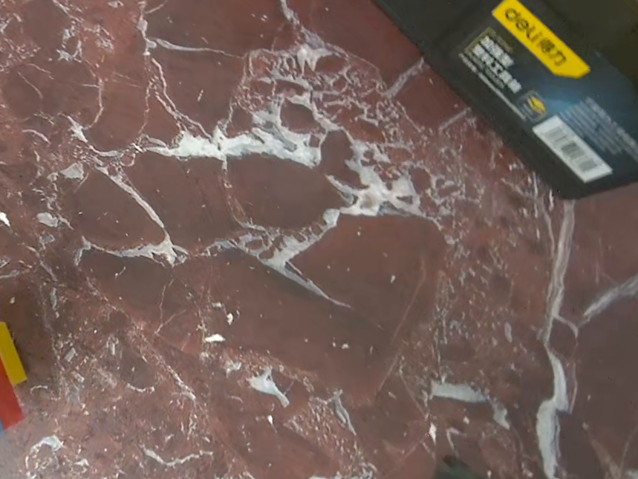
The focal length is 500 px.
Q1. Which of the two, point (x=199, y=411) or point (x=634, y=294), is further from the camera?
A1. point (x=634, y=294)

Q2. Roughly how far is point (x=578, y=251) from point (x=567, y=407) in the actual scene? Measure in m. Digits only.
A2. 0.093

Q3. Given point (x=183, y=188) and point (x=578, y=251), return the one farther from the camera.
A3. point (x=578, y=251)

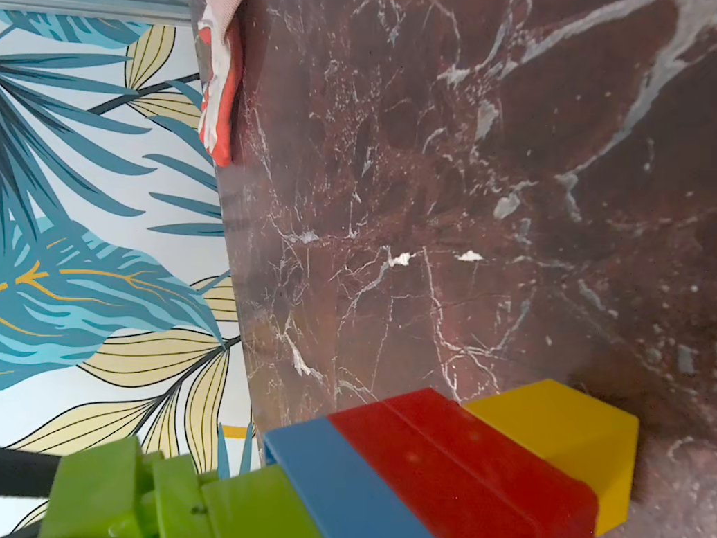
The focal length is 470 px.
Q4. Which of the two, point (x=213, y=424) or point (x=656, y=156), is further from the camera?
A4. point (x=213, y=424)

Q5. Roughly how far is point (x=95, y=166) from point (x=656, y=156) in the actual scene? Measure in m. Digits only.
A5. 0.680

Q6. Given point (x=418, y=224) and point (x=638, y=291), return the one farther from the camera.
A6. point (x=418, y=224)

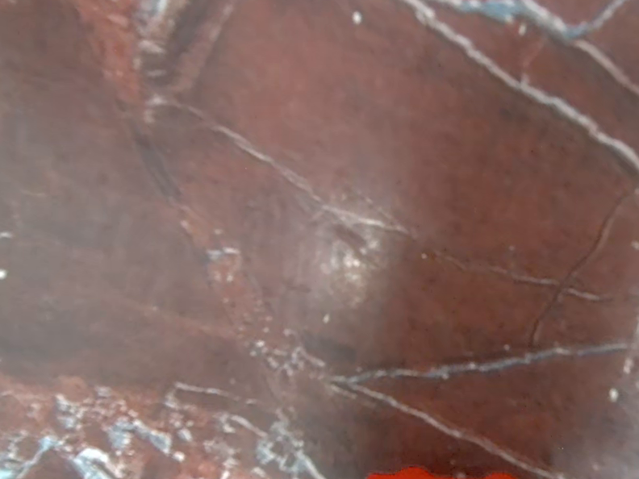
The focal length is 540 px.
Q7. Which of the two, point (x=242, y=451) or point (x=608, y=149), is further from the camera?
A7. point (x=242, y=451)

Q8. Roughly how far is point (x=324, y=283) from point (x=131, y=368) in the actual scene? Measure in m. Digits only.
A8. 0.043

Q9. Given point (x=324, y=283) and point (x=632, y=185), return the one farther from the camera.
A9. point (x=324, y=283)

